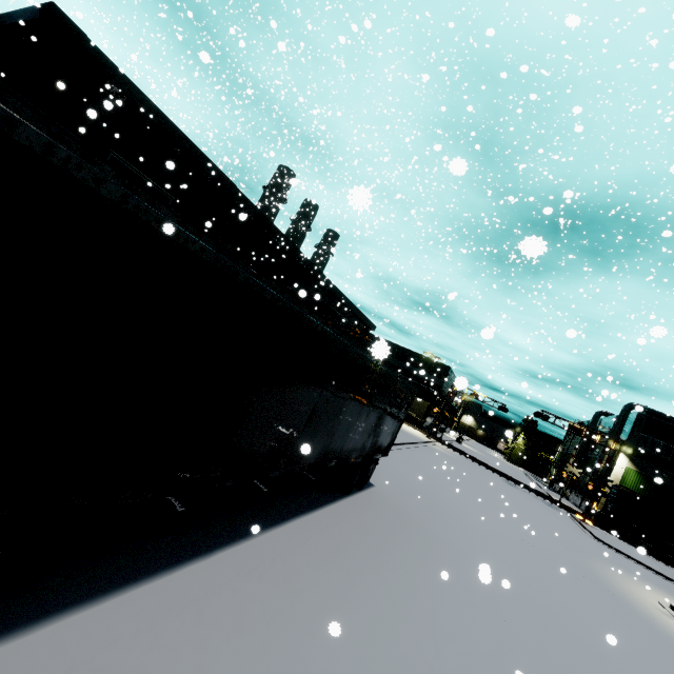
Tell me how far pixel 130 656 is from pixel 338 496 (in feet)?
23.5

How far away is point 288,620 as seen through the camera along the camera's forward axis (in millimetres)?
4664

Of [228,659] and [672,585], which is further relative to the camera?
[672,585]

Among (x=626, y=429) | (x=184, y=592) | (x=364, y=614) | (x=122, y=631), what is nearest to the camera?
(x=122, y=631)

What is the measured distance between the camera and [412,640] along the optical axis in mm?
5488

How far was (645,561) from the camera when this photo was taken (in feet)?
89.0

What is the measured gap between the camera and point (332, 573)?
6.20 metres

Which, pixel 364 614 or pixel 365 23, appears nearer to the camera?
pixel 365 23

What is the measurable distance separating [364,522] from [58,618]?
23.2 ft

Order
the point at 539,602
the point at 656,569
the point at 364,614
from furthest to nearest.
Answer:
the point at 656,569 > the point at 539,602 > the point at 364,614

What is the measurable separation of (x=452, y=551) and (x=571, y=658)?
3264 millimetres

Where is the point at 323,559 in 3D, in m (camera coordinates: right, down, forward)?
(-0.25, 4.29, 6.49)

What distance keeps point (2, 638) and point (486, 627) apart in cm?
794

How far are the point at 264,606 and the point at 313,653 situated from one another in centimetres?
86

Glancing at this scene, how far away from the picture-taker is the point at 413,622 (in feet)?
19.5

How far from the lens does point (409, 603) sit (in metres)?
6.44

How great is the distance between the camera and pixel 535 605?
364 inches

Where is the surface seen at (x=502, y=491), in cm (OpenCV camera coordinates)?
(1443, 1342, 2931)

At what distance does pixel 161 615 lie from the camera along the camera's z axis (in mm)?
3875

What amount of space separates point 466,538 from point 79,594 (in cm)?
1188

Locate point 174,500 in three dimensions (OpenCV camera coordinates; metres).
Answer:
(-2.92, 2.93, 6.04)

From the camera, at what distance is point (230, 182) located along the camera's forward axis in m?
21.4

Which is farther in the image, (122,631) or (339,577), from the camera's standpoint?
(339,577)
